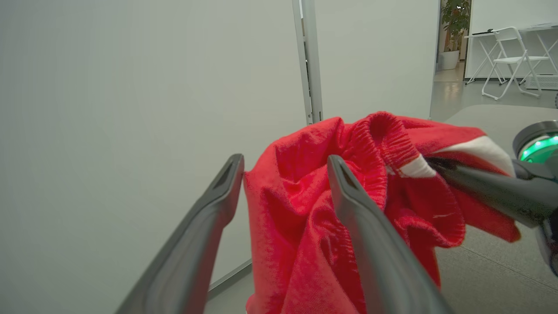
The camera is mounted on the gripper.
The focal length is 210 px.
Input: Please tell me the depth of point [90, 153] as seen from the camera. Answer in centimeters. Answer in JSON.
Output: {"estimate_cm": 44.4}
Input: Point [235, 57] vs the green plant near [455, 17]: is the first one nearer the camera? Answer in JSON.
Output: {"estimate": true}
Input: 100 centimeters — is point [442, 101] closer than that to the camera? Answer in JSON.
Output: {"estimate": false}
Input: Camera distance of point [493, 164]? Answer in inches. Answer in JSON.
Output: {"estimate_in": 5.3}
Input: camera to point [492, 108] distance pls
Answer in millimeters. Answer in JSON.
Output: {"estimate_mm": 977}
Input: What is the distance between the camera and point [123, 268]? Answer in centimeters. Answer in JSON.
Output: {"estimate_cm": 53.5}
